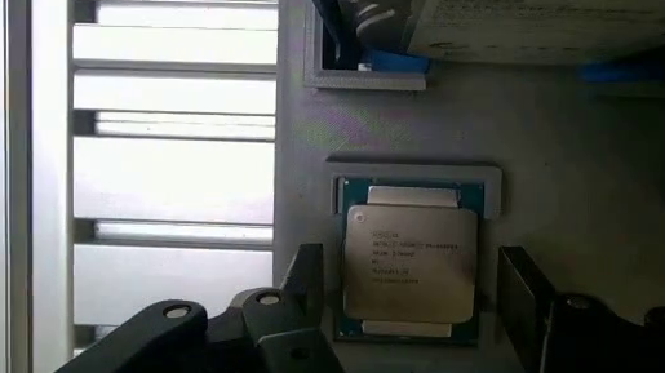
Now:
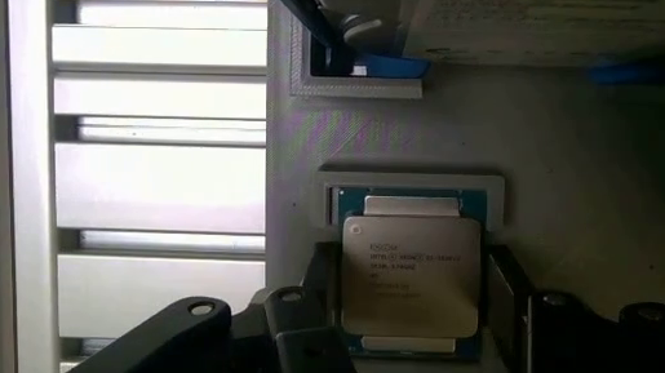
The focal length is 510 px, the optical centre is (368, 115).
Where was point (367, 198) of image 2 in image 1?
[370, 188]
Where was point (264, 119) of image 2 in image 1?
[273, 114]
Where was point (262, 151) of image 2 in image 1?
[271, 145]
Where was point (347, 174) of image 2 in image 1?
[353, 165]
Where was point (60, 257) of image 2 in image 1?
[75, 247]
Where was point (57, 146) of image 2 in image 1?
[75, 140]
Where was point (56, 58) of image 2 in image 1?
[76, 56]
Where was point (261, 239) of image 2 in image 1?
[269, 229]
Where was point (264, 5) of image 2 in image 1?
[274, 7]
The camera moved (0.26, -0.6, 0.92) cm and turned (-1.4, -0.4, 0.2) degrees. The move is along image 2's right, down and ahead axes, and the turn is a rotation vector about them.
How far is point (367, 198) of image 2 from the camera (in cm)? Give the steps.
Same point in image 1: (370, 188)
Lens distortion: small
Corrected for the turn = (370, 188) rotated by (1.4, 0.4, -0.2) degrees = (374, 175)
Disparity in y = 175 − 198 = -23 px
Pixels from centre = 175 − 115 = 60 px
Depth = (focal length × move down − pixels from centre × move ahead) / disparity = (510 × (-0.6) − 60 × 0.92) / (-23) = (-306 − 55.2) / (-23) = -361.2 / (-23) = 15.7 cm
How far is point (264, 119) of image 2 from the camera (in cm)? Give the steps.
Same point in image 1: (273, 114)
Lens distortion: small
Corrected for the turn = (273, 114) rotated by (1.4, 0.4, -0.2) degrees = (277, 102)
Disparity in y = 102 − 119 = -17 px
Pixels from centre = 102 − 115 = -13 px
Depth = (focal length × move down − pixels from centre × move ahead) / disparity = (510 × (-0.6) − (-13) × 0.92) / (-17) = (-306 − (-11.96)) / (-17) = -294.04 / (-17) = 17.3 cm
